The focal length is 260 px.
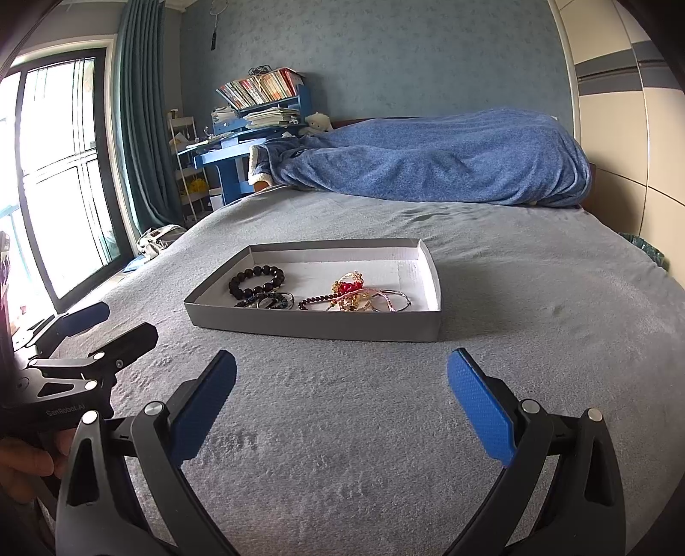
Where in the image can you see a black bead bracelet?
[256,280]

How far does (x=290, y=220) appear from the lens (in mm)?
684

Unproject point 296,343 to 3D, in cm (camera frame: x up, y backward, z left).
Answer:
(-6.4, -26.4, 4.4)

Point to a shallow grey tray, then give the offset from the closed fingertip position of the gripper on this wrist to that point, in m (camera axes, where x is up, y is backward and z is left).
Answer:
[317, 327], offset (-0.010, -0.128, 0.023)

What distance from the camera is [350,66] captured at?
4.423ft

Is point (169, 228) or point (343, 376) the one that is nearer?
point (343, 376)

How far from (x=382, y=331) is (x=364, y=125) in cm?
119.2

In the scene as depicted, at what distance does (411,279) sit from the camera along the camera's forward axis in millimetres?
350

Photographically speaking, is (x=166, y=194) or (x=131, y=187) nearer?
(x=131, y=187)

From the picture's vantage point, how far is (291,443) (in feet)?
0.537

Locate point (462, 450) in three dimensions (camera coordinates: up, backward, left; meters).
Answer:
(-0.118, -0.140, -0.086)

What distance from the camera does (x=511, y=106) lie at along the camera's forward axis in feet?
3.813

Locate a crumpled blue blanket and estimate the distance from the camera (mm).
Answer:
(428, 158), 840 mm

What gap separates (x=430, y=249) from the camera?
449mm

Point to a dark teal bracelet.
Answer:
[270,300]

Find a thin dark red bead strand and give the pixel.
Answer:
(314,299)

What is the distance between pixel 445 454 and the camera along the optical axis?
0.462 feet

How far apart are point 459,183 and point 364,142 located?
523 millimetres

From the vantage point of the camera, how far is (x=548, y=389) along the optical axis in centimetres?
16.1

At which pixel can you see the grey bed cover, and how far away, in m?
[343,428], 0.174 m

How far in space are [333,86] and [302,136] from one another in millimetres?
576

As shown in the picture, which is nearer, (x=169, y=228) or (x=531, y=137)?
(x=531, y=137)

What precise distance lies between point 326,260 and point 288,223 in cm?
28.1
